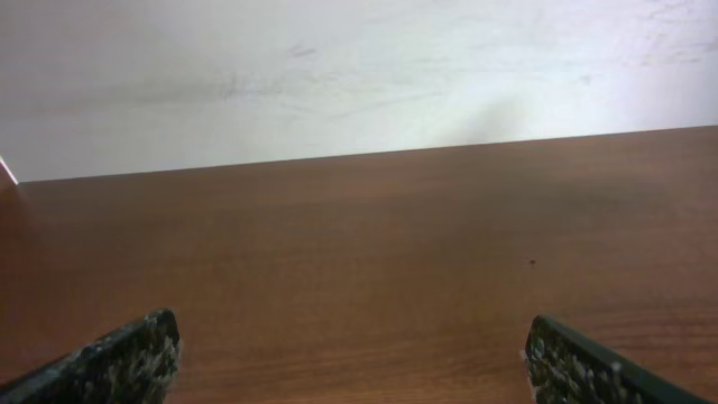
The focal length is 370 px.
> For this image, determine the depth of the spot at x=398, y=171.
The depth is 563 mm.
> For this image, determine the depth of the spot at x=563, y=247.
The depth is 379 mm.
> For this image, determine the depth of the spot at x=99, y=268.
The depth is 401 mm.
